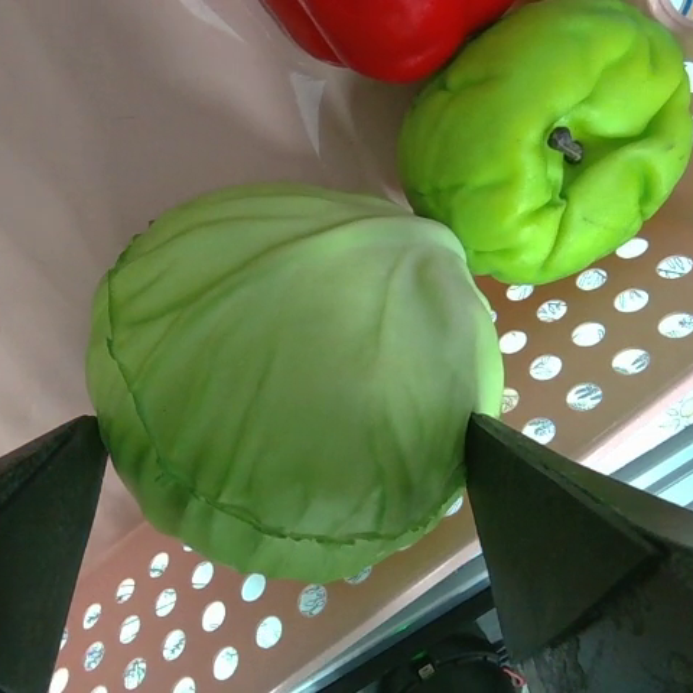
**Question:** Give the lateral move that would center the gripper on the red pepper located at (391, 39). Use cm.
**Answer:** right: 2.3

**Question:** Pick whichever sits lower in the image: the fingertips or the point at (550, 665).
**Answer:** the point at (550, 665)

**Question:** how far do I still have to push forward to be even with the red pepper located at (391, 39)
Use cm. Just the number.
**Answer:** 5.3

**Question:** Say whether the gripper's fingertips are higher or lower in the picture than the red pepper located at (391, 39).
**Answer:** lower

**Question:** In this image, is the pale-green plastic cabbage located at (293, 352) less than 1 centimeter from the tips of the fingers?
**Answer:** no

